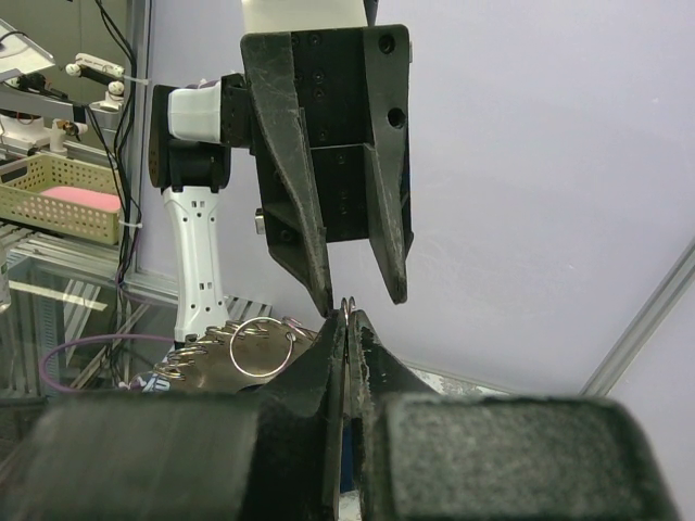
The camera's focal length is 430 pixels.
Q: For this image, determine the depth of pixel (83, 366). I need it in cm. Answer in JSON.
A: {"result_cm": 63.5}
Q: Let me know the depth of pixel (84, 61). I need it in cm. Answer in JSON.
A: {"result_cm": 160.4}
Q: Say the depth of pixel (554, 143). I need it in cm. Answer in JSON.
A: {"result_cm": 71.0}
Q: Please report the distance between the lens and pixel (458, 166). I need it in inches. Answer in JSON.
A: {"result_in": 29.0}
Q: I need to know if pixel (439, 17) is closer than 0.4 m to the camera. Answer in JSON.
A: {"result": false}
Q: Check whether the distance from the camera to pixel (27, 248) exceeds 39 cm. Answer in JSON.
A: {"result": true}
